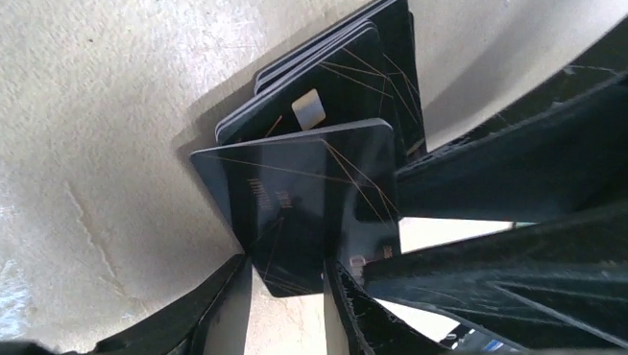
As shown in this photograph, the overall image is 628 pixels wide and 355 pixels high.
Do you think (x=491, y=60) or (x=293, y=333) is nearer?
(x=491, y=60)

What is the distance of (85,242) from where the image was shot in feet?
0.369

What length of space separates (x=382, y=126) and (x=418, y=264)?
1.57 inches

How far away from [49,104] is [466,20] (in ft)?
0.435

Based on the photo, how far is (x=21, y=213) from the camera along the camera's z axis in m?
0.100

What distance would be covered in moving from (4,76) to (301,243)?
0.093 metres

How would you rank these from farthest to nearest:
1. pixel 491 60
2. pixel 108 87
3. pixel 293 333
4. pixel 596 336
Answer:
pixel 293 333 → pixel 491 60 → pixel 596 336 → pixel 108 87

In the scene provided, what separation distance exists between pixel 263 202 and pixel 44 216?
59 mm

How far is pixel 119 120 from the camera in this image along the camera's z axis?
0.101 meters

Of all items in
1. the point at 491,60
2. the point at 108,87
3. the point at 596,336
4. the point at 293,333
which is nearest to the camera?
the point at 108,87

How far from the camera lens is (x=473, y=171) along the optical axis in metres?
0.128

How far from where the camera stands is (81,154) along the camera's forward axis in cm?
10.0

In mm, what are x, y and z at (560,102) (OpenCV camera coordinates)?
(66, -20, 112)

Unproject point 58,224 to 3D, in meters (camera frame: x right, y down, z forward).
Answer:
(-0.067, 0.012, 0.106)

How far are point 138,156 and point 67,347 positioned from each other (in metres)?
0.070

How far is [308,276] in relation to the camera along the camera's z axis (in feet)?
0.505

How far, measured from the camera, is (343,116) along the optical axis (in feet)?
0.414

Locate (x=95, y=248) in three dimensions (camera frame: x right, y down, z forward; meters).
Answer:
(-0.062, 0.020, 0.115)

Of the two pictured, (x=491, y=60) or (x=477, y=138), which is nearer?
(x=477, y=138)

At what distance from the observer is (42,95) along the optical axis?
3.54 inches

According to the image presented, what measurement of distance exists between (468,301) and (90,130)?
11.3cm

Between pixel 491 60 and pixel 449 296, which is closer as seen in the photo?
pixel 449 296

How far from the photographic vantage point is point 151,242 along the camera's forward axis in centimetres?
12.4
